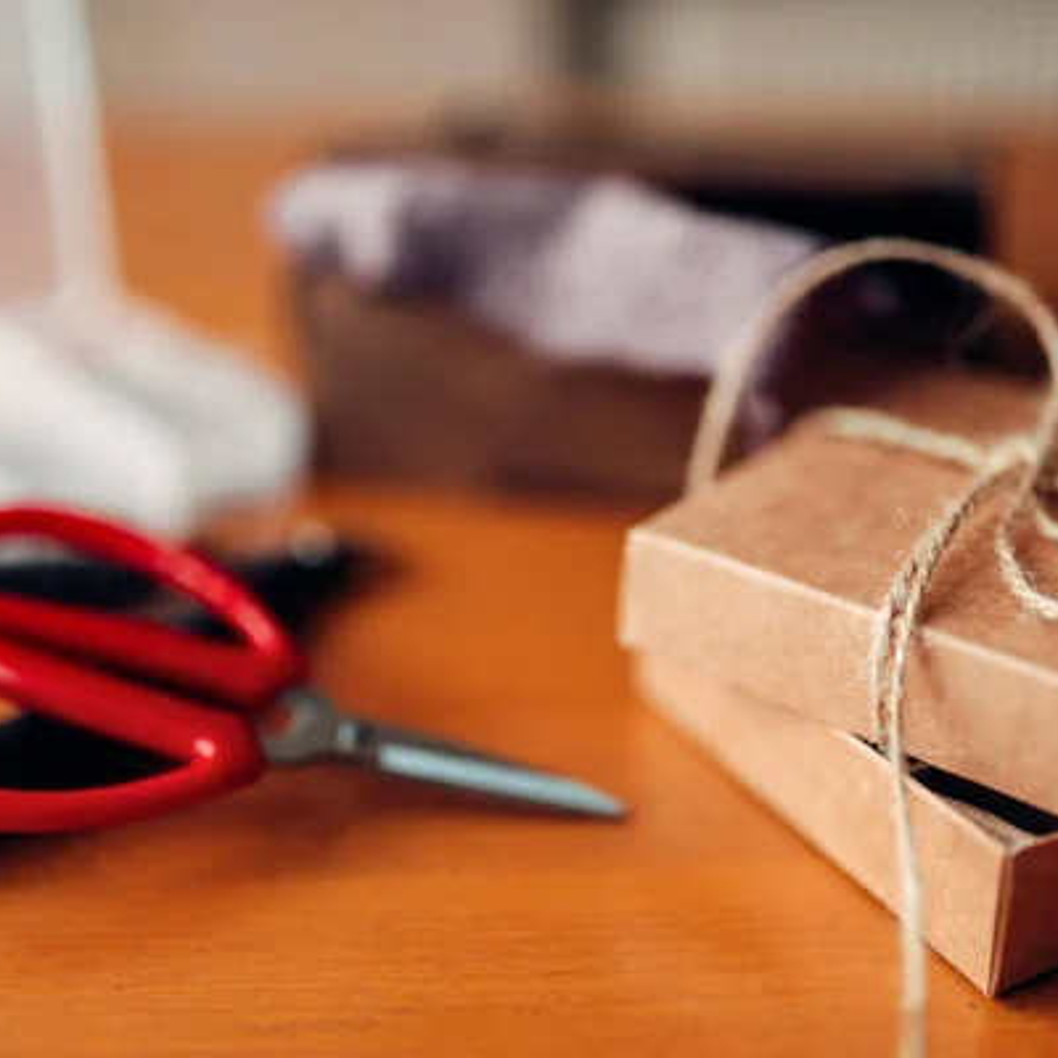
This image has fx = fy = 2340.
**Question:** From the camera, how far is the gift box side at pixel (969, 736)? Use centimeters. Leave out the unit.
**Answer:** 40.3

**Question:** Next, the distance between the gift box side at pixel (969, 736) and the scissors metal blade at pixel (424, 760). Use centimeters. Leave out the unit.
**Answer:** 10.8

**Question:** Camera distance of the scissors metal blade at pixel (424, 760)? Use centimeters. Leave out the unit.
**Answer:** 45.1

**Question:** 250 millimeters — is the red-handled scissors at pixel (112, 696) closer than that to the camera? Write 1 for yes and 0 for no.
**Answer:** 0

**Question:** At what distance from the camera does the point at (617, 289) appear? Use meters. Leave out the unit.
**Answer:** 0.549

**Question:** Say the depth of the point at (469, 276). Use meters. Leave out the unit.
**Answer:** 0.571

